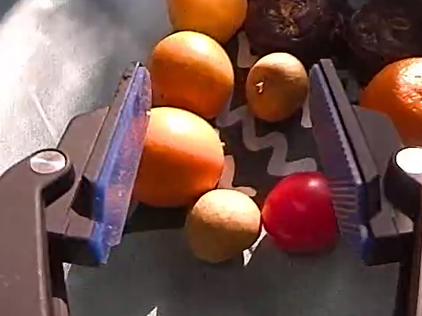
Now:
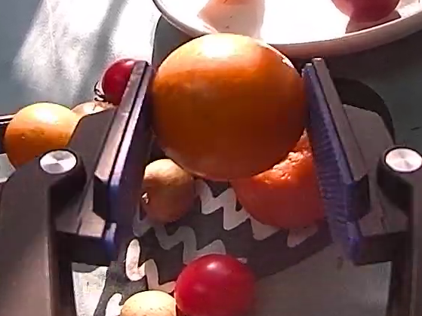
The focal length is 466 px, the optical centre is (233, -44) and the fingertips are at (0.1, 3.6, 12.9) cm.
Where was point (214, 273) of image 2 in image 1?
[314, 191]
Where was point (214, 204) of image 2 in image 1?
[308, 121]
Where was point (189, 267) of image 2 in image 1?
[285, 177]
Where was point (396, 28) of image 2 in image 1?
out of view
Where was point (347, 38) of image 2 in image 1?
out of view
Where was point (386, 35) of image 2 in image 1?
out of view
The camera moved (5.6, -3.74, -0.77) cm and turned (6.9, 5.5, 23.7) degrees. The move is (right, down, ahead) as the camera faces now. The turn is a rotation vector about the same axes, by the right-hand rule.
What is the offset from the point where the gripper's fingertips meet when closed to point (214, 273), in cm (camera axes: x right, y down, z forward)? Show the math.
In image 1: (314, 191)
Lens distortion: too large to triangulate
Depth by eye ≈ 14.1 cm
Right of the camera ≈ -0.7 cm
Down from the camera ≈ 11.6 cm
From the fingertips = (right, down, depth) - fingertips = (-0.7, 11.6, 14.1) - (0.1, 3.6, 12.9) = (-0.8, 8.0, 1.2) cm
Would the fingertips close on that exact spot? no
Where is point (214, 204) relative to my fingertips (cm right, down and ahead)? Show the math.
In image 1: (308, 121)
Lens distortion: too large to triangulate
Depth by eye ≈ 19.0 cm
Right of the camera ≈ -0.9 cm
Down from the camera ≈ 11.3 cm
From the fingertips = (right, down, depth) - fingertips = (-0.9, 11.3, 19.0) - (0.1, 3.6, 12.9) = (-1.0, 7.7, 6.1) cm
Would the fingertips close on that exact spot? no
